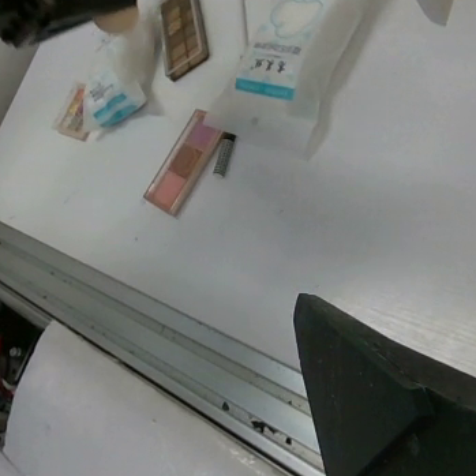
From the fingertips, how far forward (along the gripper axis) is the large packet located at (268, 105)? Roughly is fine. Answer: 12 inches
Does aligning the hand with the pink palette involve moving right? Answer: yes
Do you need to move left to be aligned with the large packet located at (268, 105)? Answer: no
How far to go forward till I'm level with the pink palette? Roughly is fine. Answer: 11 inches
